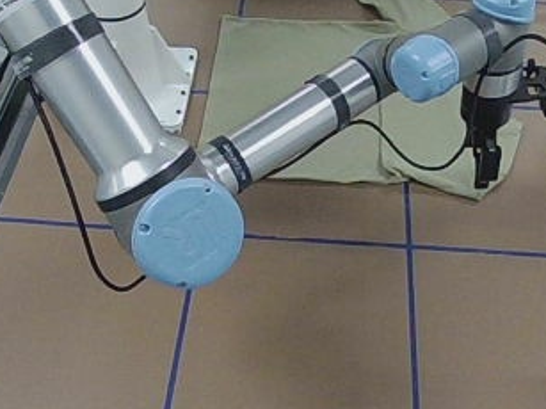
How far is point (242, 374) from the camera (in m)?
1.09
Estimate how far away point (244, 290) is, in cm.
118.3
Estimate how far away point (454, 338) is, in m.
1.13
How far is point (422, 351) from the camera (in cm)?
111.8
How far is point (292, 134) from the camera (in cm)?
85.5
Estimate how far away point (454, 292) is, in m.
1.18
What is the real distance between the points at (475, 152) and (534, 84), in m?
0.12
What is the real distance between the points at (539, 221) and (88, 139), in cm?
93.4
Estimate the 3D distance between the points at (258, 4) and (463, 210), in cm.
80.5
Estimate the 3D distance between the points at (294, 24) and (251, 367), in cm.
92.9
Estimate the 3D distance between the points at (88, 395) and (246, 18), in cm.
102.3
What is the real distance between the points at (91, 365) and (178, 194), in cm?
56.2
